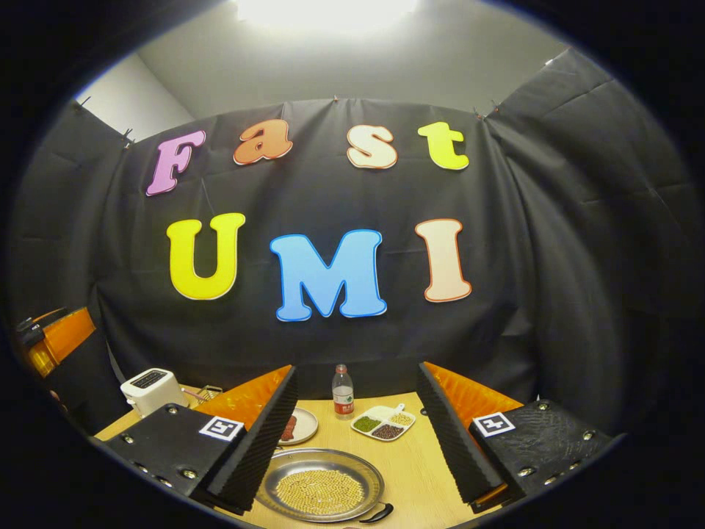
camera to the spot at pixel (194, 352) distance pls Maybe 0.661 m.
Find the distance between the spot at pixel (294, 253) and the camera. I'd estimate 0.723 m.
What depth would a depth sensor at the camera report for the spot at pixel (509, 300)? Around 0.708 m.
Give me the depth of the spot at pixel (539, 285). It's 0.606 m away.
